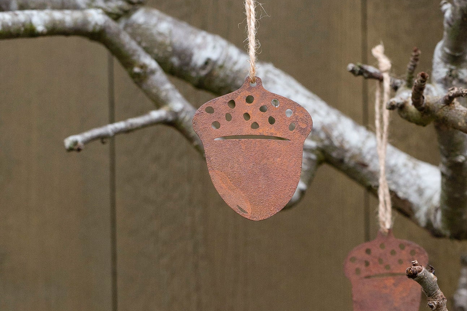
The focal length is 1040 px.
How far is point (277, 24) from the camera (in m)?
0.93
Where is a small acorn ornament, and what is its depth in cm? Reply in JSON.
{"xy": [385, 252], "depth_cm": 66.2}
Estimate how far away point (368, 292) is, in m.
0.65
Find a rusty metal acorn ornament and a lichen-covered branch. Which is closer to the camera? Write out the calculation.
Rusty metal acorn ornament: at (251, 118), depth: about 55.1 cm
Lichen-covered branch: at (119, 128), depth: about 64.4 cm
Comparison: 55.1 < 64.4
Closer: rusty metal acorn ornament
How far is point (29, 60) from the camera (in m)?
0.89
